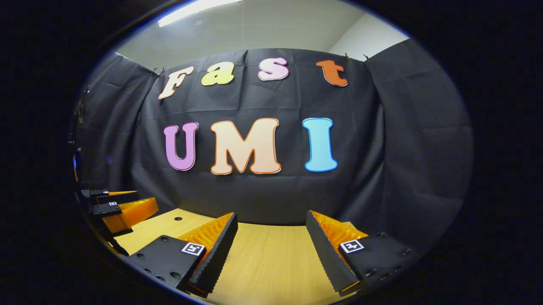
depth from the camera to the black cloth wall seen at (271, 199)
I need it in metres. around 0.68 metres
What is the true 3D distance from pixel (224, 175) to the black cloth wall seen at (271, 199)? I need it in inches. around 11 inches
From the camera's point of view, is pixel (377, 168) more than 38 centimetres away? yes
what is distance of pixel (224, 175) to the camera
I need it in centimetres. around 69 centimetres
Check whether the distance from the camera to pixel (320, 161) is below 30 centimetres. no
